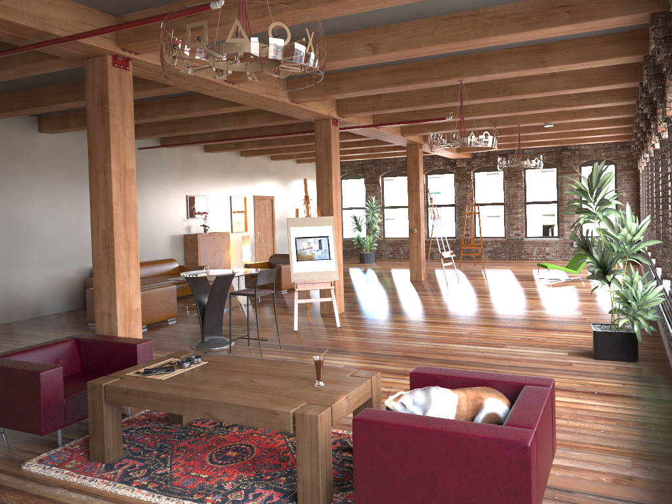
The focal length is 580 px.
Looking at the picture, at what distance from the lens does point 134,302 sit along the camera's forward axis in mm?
5360

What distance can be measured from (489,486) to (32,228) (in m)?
9.26

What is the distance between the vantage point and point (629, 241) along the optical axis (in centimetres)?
577

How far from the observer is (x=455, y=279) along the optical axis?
13290 millimetres

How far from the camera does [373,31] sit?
5.58 meters

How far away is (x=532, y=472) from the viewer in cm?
258

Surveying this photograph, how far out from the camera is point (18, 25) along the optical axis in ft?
14.1

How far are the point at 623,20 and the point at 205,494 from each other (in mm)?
4671

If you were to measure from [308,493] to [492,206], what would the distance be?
15.0 meters

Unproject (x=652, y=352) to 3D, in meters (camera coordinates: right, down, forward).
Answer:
(3.46, 1.39, 6.34)

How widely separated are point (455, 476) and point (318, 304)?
7.57 meters

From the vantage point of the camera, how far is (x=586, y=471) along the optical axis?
11.7 feet

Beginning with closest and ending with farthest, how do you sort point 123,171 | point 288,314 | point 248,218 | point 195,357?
point 195,357 → point 123,171 → point 288,314 → point 248,218

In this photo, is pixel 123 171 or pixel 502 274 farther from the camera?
pixel 502 274

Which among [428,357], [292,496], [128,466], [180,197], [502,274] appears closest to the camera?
[292,496]

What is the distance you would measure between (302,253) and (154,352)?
2428 millimetres

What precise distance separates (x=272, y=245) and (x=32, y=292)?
24.6 feet

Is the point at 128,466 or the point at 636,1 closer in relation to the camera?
the point at 128,466

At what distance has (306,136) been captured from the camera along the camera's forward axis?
12.6 meters

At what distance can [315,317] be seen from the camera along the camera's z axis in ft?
29.6

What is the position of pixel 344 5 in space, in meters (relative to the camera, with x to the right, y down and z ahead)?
(0.06, -1.59, 4.20)

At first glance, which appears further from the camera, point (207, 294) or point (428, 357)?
point (207, 294)

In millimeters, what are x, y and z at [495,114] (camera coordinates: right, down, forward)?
(2584, -1789, 9402)
